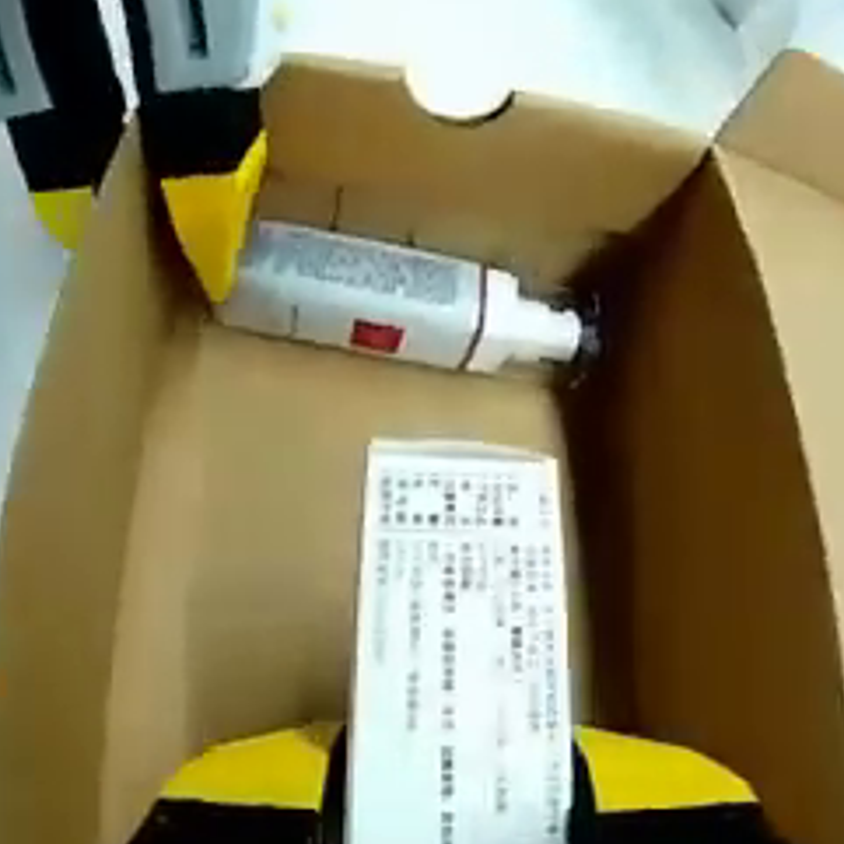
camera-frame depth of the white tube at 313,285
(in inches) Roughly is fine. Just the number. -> 8
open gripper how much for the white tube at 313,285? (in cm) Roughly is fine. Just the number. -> 3
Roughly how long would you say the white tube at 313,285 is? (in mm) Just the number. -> 100
